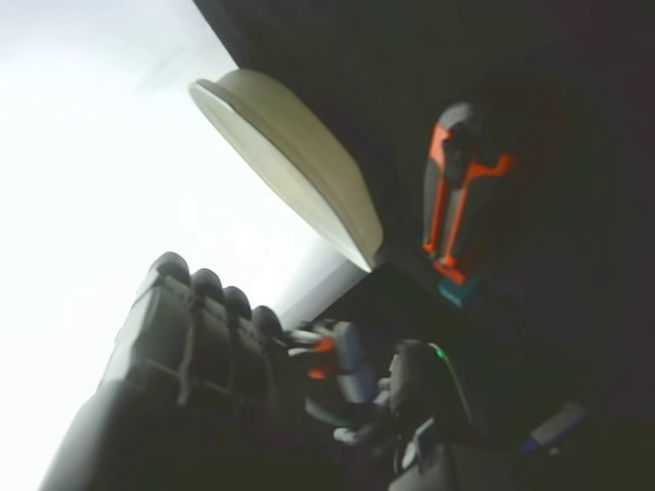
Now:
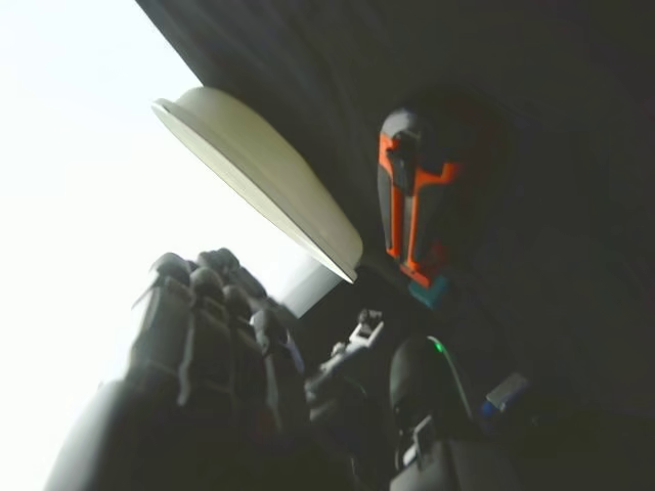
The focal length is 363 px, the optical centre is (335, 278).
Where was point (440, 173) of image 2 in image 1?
[494, 165]
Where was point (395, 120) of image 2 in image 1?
[454, 112]
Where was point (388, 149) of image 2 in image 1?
[444, 140]
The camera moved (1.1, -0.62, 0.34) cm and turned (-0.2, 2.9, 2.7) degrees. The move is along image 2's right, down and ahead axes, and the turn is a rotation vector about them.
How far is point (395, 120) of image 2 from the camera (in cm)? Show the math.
In image 1: (454, 112)
Lens distortion: small
With the camera's turn undone = (454, 112) rotated by (0.2, -2.9, -2.7) degrees = (426, 108)
Parallax in x = 426 - 395 = 31 px
Pixels from centre = 426 - 335 = 91 px
Depth = (focal length × move right - pixels from centre × move ahead) / parallax = (363 × 1.1 - 91 × 0.34) / 31 = (399.3 - 30.94) / 31 = 368.36 / 31 = 11.9 cm
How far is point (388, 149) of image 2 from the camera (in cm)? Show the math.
In image 1: (444, 140)
Lens distortion: small
With the camera's turn undone = (444, 140) rotated by (0.2, -2.9, -2.7) degrees = (418, 136)
Parallax in x = 418 - 388 = 30 px
Pixels from centre = 418 - 335 = 83 px
Depth = (focal length × move right - pixels from centre × move ahead) / parallax = (363 × 1.1 - 83 × 0.34) / 30 = (399.3 - 28.22) / 30 = 371.08 / 30 = 12.4 cm
